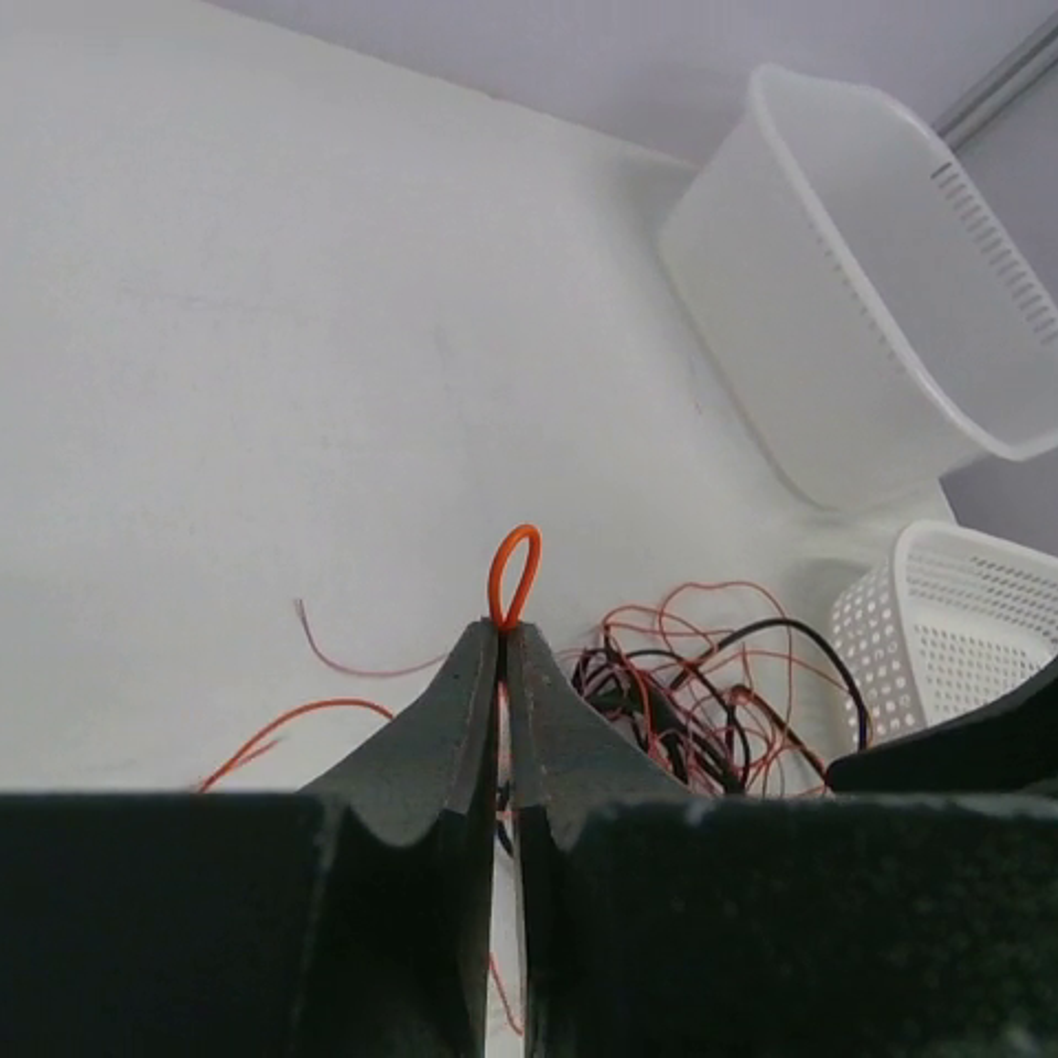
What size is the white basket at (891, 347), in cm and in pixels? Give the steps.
Physical size ~ 28.2 cm
Opposite edges: (743, 120), (966, 462)
Size in pixels = sqrt((966 - 743)**2 + (462 - 120)**2) = 408 px
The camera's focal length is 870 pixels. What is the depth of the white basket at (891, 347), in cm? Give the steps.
Depth = focal length * physical size / size in pixels = 870 * 28.2 / 408 = 60.1 cm
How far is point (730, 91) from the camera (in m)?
0.754
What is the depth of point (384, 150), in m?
0.604
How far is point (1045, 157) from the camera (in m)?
0.790
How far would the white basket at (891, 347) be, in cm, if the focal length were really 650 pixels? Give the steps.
Depth = focal length * physical size / size in pixels = 650 * 28.2 / 408 = 44.9 cm
